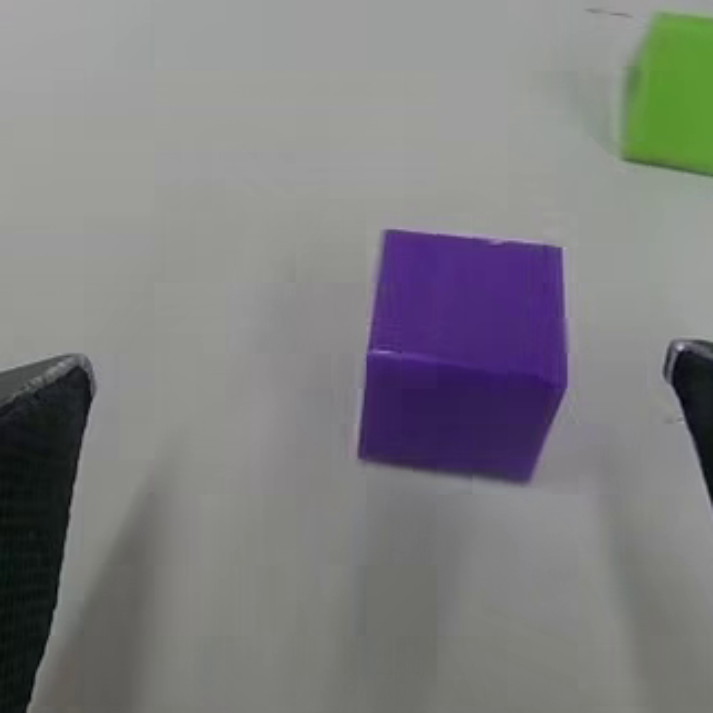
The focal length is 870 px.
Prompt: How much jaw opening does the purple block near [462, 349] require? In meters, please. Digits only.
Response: 0.027

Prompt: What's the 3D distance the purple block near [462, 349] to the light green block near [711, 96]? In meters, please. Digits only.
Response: 0.101

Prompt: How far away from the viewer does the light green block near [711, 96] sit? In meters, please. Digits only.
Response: 0.176

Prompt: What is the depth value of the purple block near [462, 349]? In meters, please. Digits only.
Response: 0.115

